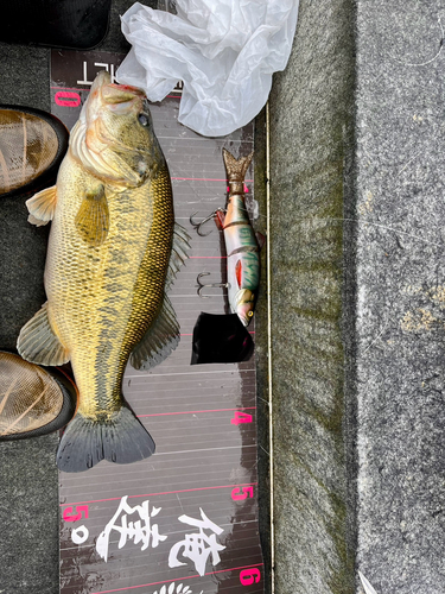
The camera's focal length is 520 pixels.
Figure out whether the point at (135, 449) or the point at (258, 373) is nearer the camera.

The point at (135, 449)

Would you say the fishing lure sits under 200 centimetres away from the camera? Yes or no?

Yes

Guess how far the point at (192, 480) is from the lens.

68.4 centimetres

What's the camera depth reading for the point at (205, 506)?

68.6 centimetres

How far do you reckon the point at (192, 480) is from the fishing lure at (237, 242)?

31.4 centimetres

